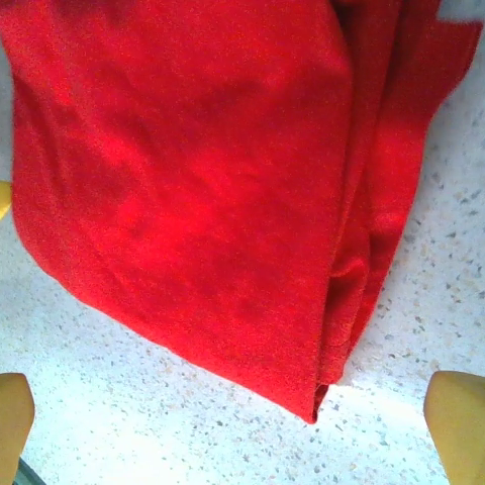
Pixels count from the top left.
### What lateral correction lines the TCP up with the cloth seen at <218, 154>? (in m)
0.003 m left

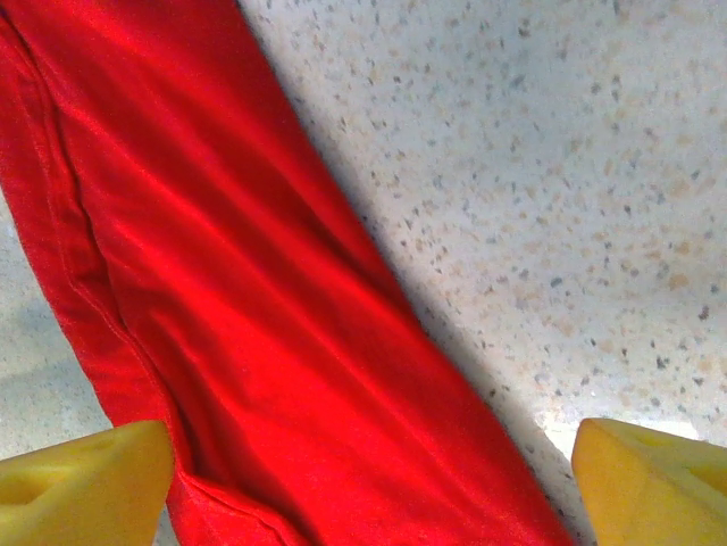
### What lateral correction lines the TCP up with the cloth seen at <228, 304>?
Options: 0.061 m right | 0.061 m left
0.061 m left

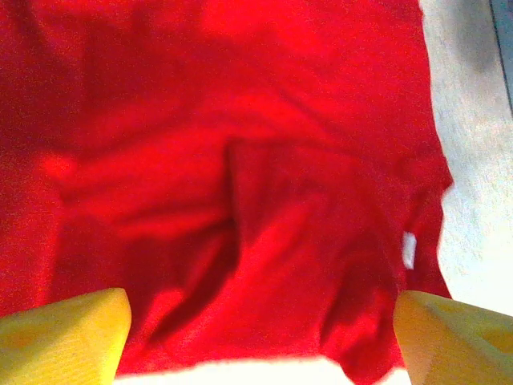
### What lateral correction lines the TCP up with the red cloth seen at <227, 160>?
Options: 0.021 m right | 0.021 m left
0.021 m left

